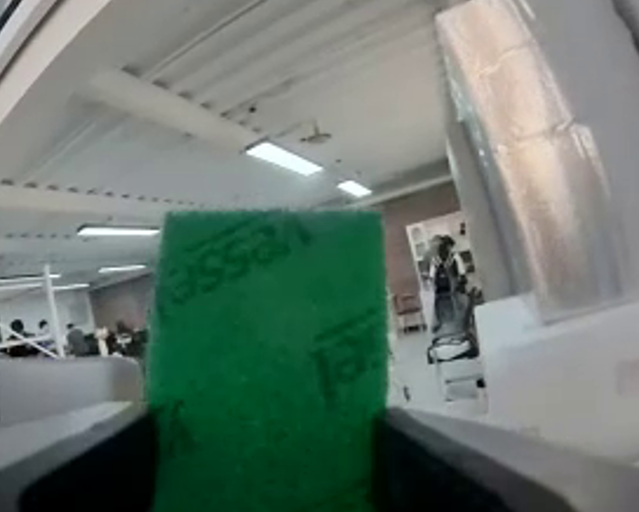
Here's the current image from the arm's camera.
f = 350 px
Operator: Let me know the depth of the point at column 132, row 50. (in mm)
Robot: 1690
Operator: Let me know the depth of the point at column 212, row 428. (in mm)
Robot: 87
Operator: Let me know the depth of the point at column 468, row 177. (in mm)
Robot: 1143
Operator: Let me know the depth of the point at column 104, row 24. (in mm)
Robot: 1147
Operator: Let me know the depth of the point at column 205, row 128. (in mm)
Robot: 2658
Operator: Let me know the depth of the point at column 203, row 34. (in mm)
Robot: 1778
